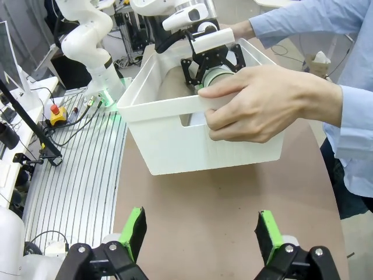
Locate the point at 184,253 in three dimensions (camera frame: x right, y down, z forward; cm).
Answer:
(-0.3, 24.2, 44.0)

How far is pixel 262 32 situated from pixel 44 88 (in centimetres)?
107.0

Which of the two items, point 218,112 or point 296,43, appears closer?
point 218,112

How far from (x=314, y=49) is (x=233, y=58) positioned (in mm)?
2909

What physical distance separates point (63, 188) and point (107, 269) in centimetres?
78.4

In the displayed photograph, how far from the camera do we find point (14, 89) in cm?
97.1

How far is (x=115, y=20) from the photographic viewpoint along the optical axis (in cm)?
201.9

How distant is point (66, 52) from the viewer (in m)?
0.628

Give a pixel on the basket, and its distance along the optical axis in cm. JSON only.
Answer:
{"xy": [175, 145], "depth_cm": 34.1}

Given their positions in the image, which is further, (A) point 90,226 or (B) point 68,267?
(A) point 90,226

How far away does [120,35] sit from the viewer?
2257 millimetres

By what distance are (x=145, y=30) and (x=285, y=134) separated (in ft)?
8.958

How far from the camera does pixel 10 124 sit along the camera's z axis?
0.814m

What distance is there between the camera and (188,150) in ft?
1.144

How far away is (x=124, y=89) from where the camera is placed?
0.952m

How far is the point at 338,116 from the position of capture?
0.209 m

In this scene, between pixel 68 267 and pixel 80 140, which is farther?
pixel 80 140

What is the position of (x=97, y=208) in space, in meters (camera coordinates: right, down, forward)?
(-0.313, 0.212, 0.668)
